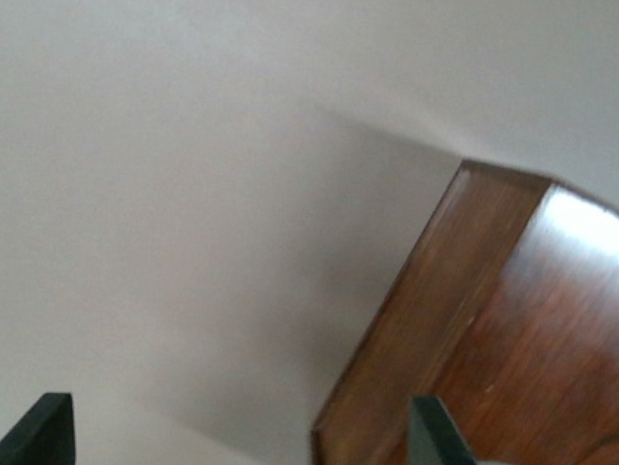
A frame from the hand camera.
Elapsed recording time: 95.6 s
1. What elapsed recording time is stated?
95.6 s
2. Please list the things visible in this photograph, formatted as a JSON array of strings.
["glossy brown wooden object", "pale plain surface", "dark gripper fingers"]
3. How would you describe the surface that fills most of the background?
A plain, pale, off-white surface
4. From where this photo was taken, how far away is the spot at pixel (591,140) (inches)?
23.6
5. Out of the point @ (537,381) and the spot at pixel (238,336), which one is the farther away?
spot at pixel (238,336)
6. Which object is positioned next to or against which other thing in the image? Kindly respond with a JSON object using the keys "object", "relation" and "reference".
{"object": "brown wooden object", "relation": "next to", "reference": "pale surface"}
